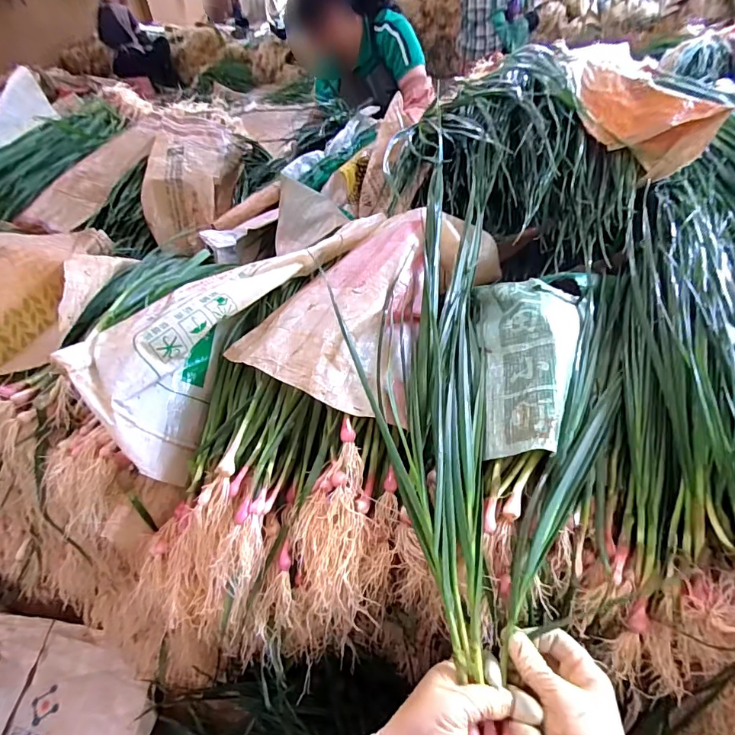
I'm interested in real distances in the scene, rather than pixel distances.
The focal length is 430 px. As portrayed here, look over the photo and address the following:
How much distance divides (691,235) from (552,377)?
11.38 inches

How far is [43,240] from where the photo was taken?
2.872 ft

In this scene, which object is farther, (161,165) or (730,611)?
(161,165)

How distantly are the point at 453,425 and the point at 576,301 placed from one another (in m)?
0.244

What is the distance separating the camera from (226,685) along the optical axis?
1.936 ft

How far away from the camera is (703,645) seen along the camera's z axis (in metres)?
0.408

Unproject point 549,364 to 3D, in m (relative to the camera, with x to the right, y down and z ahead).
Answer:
(0.192, -0.003, 0.463)

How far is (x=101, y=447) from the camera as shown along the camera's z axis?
0.463m

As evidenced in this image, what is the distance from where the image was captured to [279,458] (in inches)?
18.14

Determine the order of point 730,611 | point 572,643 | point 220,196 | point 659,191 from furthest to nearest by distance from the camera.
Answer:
point 220,196 > point 659,191 > point 730,611 > point 572,643

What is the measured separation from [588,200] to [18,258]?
0.859 meters

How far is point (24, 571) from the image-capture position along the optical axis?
50.6cm

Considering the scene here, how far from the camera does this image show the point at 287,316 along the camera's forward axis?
1.796 ft

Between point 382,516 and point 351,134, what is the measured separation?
3.264 feet

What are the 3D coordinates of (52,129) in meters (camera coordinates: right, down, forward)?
(-0.937, -0.705, 1.280)

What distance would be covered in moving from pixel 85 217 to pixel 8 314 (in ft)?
1.603

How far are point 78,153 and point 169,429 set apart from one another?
3.812 ft

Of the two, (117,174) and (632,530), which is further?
(117,174)

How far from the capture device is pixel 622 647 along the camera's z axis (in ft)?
1.368

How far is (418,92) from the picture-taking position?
5.193 ft

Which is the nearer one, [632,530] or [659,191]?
[632,530]

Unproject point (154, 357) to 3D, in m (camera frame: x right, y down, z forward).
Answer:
(-0.242, -0.011, 0.480)

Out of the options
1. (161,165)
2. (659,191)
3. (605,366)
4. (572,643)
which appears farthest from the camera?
(161,165)
